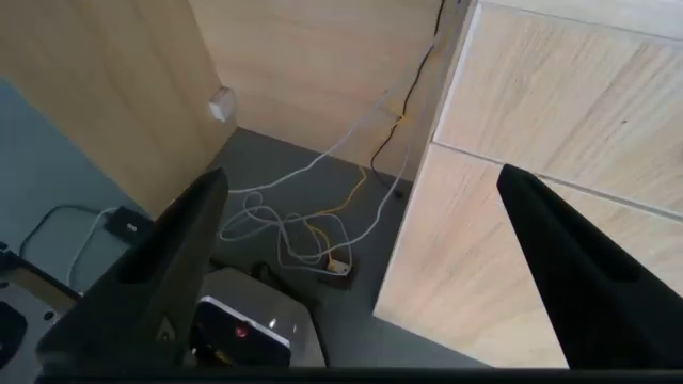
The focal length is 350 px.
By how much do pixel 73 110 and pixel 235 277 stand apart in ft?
1.957

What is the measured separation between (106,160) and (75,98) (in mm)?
183

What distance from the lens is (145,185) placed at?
1059mm

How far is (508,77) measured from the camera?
0.239 metres

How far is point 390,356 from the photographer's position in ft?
3.309

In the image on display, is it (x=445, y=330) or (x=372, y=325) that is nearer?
(x=445, y=330)

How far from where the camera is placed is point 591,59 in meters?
0.207

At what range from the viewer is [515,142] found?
0.961 ft

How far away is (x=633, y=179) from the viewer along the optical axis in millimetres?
285

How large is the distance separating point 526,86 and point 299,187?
104.8cm

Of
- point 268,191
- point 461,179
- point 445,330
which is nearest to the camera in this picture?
point 461,179

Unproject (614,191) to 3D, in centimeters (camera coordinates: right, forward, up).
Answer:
(24.4, 30.7, -0.1)

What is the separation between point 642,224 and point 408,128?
0.707m

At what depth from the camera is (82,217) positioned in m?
1.133

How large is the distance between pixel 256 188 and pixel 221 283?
37.6cm

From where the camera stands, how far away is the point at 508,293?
1.799ft

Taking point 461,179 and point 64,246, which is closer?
point 461,179

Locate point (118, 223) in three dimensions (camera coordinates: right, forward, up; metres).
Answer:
(-0.743, 1.158, -0.112)

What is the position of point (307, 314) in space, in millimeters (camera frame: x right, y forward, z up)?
(-96, 1022, -366)

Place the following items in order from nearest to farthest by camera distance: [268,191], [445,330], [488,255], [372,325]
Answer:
[488,255], [445,330], [372,325], [268,191]

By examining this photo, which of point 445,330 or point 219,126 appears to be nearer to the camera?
point 445,330

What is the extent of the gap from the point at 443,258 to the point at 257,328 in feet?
1.918

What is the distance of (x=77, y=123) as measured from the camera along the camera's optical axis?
2.614 ft
